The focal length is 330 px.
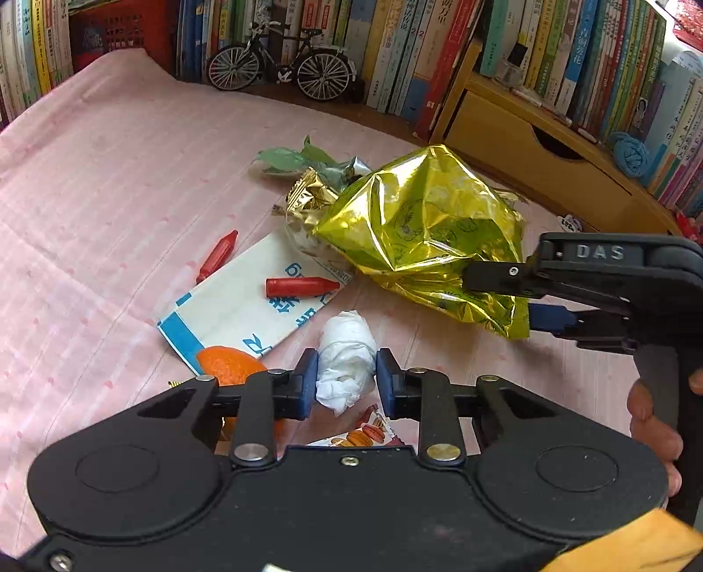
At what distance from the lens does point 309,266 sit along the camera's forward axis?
20.9cm

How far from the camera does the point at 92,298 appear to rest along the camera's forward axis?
170 millimetres

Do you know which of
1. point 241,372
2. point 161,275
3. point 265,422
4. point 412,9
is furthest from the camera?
point 412,9

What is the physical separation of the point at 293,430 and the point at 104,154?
0.993 feet

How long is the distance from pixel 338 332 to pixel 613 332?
16.3 centimetres

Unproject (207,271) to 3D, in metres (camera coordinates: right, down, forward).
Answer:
(-0.088, -0.004, 0.191)

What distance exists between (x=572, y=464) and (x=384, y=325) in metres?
0.16

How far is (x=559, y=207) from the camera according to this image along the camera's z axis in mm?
319

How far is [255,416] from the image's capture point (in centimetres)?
7.4

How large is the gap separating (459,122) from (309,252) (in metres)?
0.22

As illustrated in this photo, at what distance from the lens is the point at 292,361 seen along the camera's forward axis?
181 mm

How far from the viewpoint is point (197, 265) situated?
200mm

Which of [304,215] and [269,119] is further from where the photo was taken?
[269,119]

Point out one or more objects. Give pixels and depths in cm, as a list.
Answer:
- large crinkled gold foil bag (422, 225): 19.0 cm
- pink tablecloth (110, 198): 21.4 cm
- wooden drawer (527, 145): 28.9 cm
- macaron wrapper (369, 434): 14.0 cm
- crumpled white tissue wad (347, 357): 14.1 cm
- green wrapper (290, 159): 24.7 cm

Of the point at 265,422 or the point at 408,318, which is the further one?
the point at 408,318

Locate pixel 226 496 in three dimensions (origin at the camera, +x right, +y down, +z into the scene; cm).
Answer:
(-2.2, 3.9, 4.6)

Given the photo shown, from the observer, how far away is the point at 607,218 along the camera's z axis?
0.985 ft

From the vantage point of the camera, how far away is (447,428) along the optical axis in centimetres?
6.9
